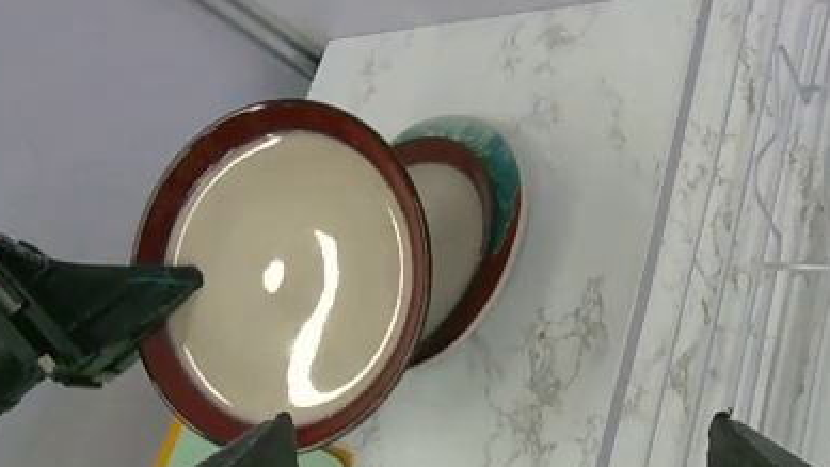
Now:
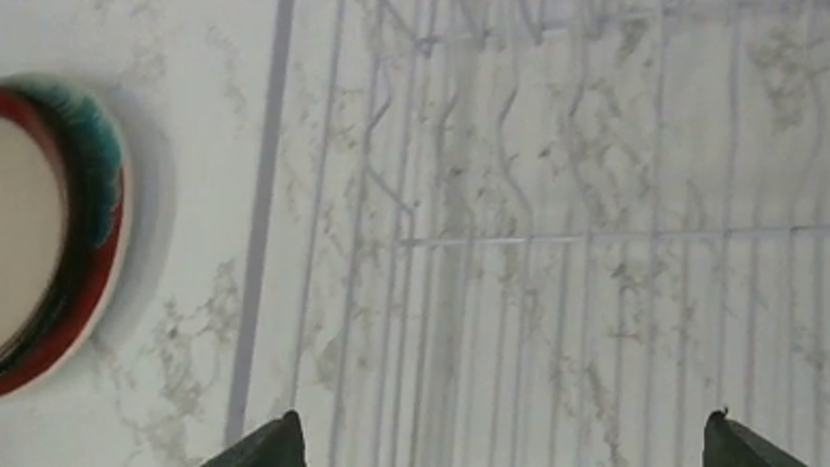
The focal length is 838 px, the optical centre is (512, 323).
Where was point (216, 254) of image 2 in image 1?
[587, 271]
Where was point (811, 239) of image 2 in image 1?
out of view
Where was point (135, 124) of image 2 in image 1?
[528, 160]
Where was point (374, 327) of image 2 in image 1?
[728, 343]
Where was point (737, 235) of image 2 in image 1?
out of view
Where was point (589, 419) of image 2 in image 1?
out of view
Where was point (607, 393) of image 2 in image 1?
out of view
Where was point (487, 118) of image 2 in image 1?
out of view
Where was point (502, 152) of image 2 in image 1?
out of view
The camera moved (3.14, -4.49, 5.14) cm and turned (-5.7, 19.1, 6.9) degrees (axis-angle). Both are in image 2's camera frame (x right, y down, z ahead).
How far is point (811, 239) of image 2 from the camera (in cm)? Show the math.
Same point in image 1: out of view, so can't triangulate
Depth by eye ≈ 37.3 cm
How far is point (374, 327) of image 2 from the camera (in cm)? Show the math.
Same point in image 1: (728, 343)
Lens distortion: small
Without the rotation = (728, 343) rotated by (5.7, -19.1, -6.9) degrees = (440, 251)
Shift in y = 251 − 327 = -76 px
Pixels from centre = 251 − 323 = -72 px
Depth = (focal length × move down − pixels from centre × move ahead) / shift = (838 × (-4.49) − (-72) × 5.14) / (-76) = (-3762.62 − (-370.08)) / (-76) = -3392.54 / (-76) = 44.6 cm
